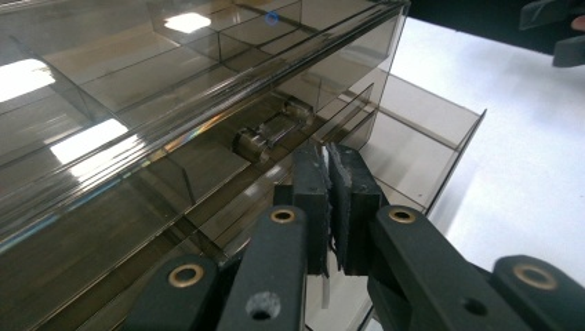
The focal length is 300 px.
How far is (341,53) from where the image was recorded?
0.429 ft

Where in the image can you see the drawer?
(414, 138)

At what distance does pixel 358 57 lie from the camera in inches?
5.78

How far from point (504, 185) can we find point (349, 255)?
0.629ft

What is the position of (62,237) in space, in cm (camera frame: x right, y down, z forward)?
(-5.2, 1.6, 6.7)

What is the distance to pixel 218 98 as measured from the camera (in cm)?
9.0

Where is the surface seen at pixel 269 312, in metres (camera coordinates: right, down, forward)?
(-0.004, 0.024, 0.048)

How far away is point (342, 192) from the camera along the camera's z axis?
82mm

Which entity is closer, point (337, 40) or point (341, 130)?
point (337, 40)

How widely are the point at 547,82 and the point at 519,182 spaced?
19.0cm

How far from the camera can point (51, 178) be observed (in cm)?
6.5

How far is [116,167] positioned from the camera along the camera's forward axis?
0.070m

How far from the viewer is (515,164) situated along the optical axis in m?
0.230

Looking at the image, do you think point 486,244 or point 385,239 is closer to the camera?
point 385,239

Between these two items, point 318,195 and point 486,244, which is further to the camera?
point 486,244

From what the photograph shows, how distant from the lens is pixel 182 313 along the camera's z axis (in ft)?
0.162
